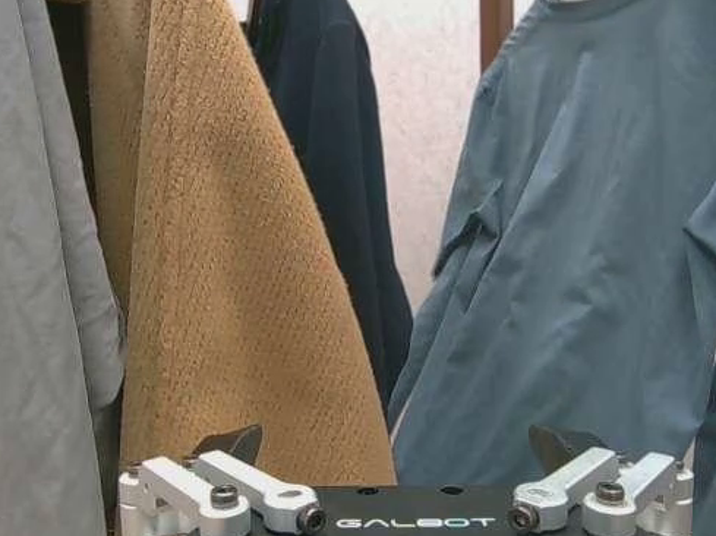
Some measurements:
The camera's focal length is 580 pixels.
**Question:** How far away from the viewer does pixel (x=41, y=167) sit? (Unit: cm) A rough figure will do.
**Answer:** 25 cm.

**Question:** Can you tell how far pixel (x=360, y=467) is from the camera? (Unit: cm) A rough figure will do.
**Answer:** 31 cm.

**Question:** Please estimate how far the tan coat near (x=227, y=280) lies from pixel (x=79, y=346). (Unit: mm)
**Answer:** 76 mm.

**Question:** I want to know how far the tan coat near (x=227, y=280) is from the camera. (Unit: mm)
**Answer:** 297 mm.

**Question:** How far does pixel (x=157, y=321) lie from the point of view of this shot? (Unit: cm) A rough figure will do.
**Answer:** 29 cm.

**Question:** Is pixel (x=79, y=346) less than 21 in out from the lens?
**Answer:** Yes.

